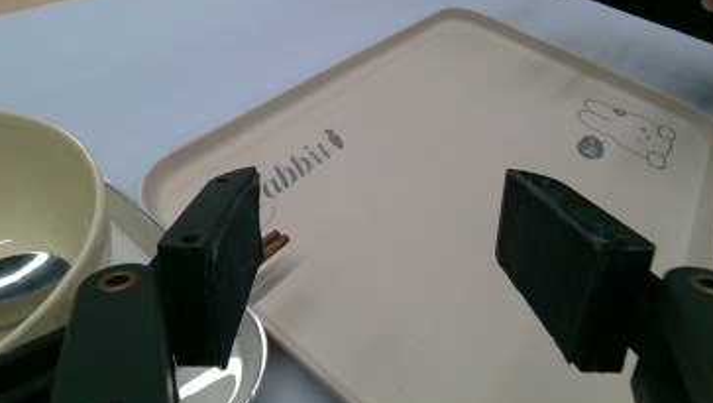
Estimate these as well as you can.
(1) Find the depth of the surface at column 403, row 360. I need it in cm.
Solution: The surface at column 403, row 360 has a depth from the camera of 18.6 cm.
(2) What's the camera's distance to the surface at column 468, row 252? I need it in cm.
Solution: The camera is separated from the surface at column 468, row 252 by 23.4 cm.
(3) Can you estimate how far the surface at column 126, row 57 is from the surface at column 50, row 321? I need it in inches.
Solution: In the real scene, the surface at column 50, row 321 and the surface at column 126, row 57 are separated by 10.5 in, point to point.
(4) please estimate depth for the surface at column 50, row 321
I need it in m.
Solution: The surface at column 50, row 321 is at a depth of 0.102 m.
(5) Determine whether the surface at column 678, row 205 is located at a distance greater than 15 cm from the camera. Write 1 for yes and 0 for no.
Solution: 1
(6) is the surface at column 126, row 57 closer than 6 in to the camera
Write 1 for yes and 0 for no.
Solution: 0
